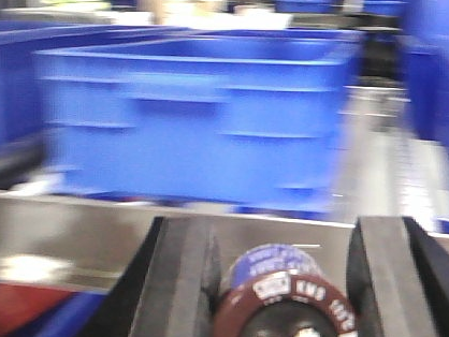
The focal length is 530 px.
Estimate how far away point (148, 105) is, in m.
0.559
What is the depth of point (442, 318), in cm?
8.4
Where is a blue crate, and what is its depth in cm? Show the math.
Location: (223, 117)
Edges: (47, 120), (338, 120)
Span in pixels = 338 - 47 = 291 px
True span ~ 32.4 cm
Distance from the camera = focal length * true span / span in pixels = 530 * 32.4 / 291 = 59.0 cm
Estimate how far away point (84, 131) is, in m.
0.585
